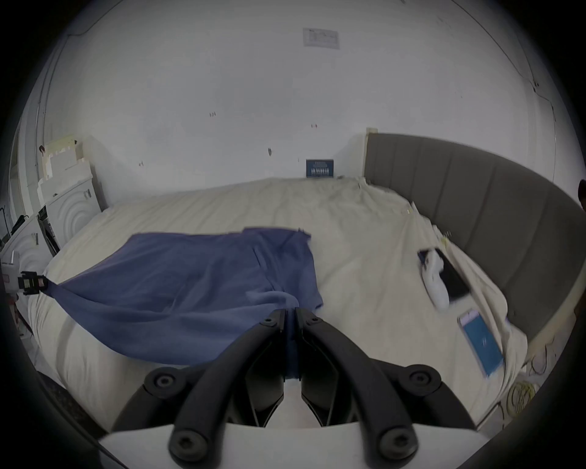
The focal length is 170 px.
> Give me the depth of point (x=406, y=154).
54.3 centimetres
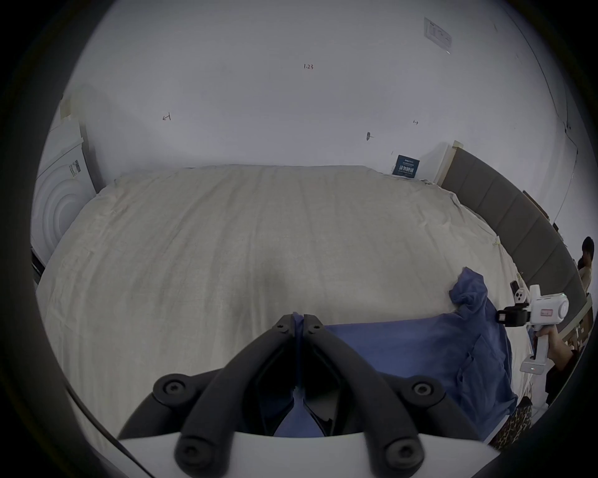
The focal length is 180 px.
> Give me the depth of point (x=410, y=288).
32.6 centimetres
